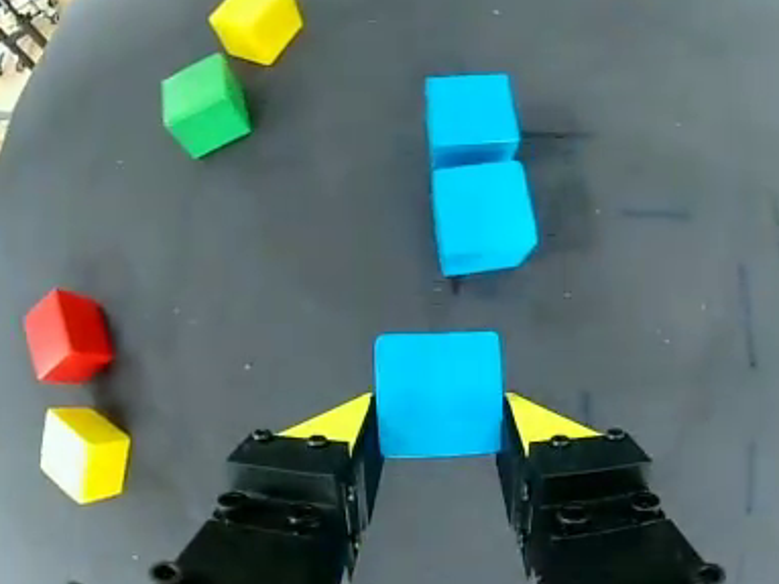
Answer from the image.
**I'm about to grab the blue cube @ (438, 381). How wide is it (centimeters)? Tell me briefly.**
About 2.9 cm.

**How far away does the green cube @ (204, 106) sit from the point where this was shot (centimeters)? Tell me briefly.**
Maybe 14.8 cm.

**Distance of the blue cube @ (438, 381) from the lens (centimeters)? Answer in a sentence.**
The depth is 9.4 cm.

